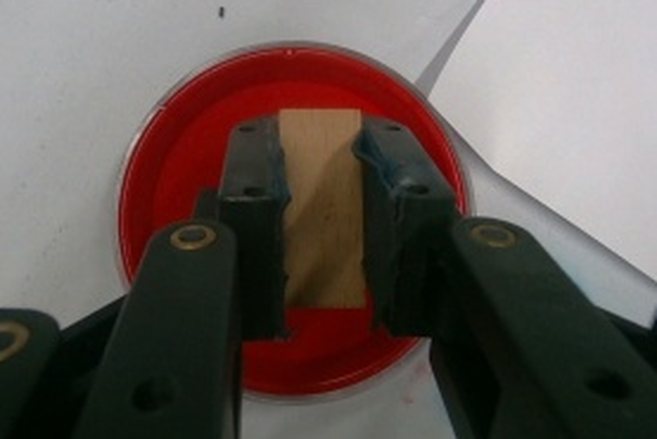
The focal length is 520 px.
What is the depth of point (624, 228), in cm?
12.2
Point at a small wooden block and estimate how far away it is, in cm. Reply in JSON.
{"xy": [323, 205], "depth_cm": 10.1}
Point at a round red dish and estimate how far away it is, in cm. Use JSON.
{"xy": [262, 368], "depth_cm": 11.0}
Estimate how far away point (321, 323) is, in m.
0.108
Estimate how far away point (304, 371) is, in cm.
11.0
